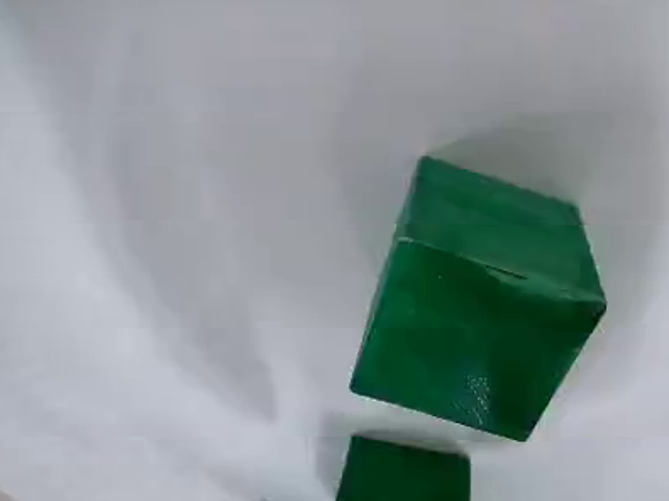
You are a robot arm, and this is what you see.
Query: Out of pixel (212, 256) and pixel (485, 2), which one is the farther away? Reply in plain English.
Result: When pixel (212, 256) and pixel (485, 2) are compared by camera distance, the farther is pixel (212, 256).
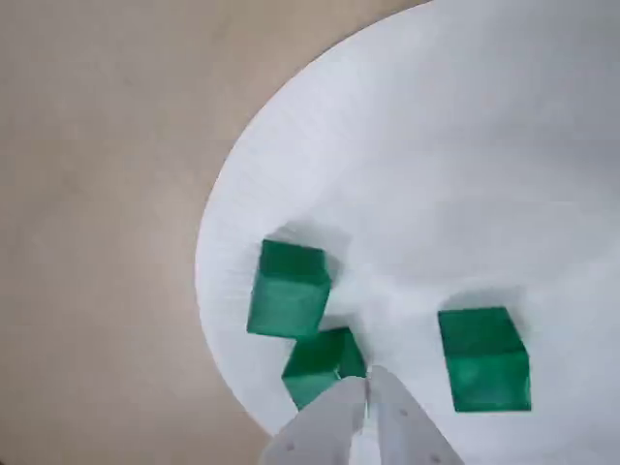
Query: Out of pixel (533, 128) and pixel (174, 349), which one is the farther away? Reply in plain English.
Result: When pixel (533, 128) and pixel (174, 349) are compared by camera distance, the farther is pixel (174, 349).
